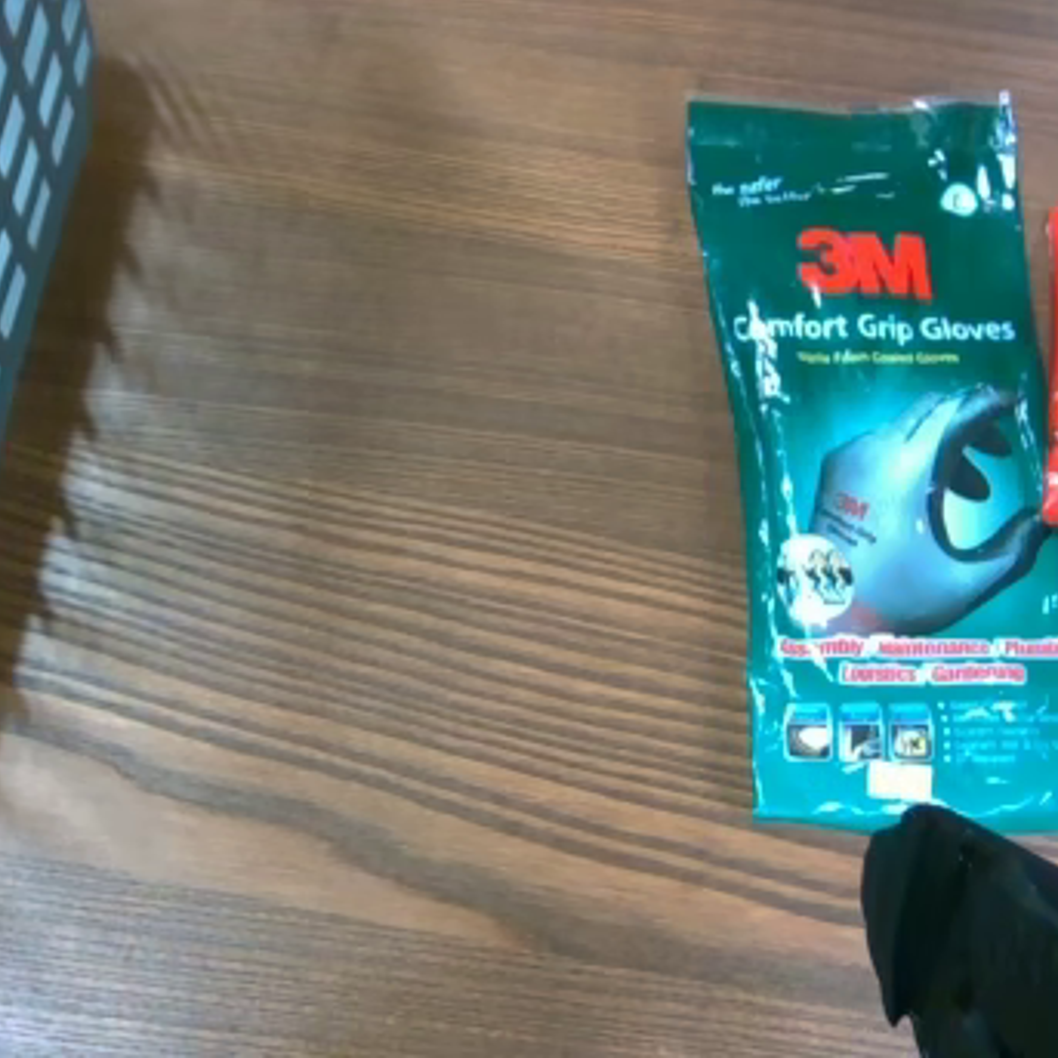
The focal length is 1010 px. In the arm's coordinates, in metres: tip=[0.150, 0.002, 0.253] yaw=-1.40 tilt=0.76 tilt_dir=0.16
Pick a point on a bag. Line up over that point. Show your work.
Bag: at (933, 701)
Going straight down, the gripper lands at: (397, 830)
Error right in the picture ≈ 0.186 m
Error up in the picture ≈ 0.045 m
Picture right, in the arm's axes = (cos(yaw), sin(yaw)) = (cos(-1.40), sin(-1.40)) = (0.170, -0.985)
Picture up, in the arm's axes = (-sin(yaw), cos(yaw)) = (0.985, 0.170)
Move = error right × picture right + error up × picture up = 0.186 × (0.170, -0.985) + 0.045 × (0.985, 0.170) = (0.076, -0.176) m
Goal = tip + move = (0.150, 0.002) + (0.076, -0.176) = (0.226, -0.174) m
Length of the move = √(0.076² + (-0.176)²) = 0.192 m
Lined up before moving (within 0.02 m)? 0.192 ≥ 0.02, so no
